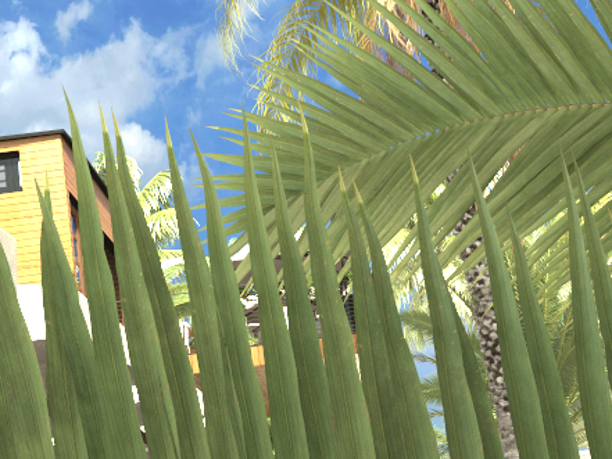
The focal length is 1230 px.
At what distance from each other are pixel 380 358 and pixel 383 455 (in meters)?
0.07

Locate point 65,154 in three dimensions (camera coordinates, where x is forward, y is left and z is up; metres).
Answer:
(19.99, 3.90, 1.21)

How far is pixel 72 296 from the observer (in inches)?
29.8

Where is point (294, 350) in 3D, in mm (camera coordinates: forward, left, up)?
(681, 6, -67)

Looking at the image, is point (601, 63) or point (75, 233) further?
point (75, 233)

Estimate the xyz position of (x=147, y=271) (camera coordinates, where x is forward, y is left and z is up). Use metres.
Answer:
(0.74, 0.10, -0.03)

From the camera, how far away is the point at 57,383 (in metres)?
0.71

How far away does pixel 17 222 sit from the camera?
765 inches

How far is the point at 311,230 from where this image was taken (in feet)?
2.40

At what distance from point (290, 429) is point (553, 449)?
14 cm

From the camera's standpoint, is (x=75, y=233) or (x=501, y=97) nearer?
(x=501, y=97)

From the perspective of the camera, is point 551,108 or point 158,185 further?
point 158,185

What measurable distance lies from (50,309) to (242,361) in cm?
15

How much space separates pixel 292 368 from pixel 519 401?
0.12 metres

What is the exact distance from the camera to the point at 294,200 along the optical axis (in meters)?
2.03

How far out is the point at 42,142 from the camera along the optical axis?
777 inches

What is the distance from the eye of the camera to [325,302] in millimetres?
696

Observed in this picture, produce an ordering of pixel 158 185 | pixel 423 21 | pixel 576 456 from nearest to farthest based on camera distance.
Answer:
1. pixel 576 456
2. pixel 423 21
3. pixel 158 185

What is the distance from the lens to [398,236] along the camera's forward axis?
4740cm

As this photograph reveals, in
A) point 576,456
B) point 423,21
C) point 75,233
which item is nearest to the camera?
point 576,456

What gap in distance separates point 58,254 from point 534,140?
3.09 ft

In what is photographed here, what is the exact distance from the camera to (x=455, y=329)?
708 mm

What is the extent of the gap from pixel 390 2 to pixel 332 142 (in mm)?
14246
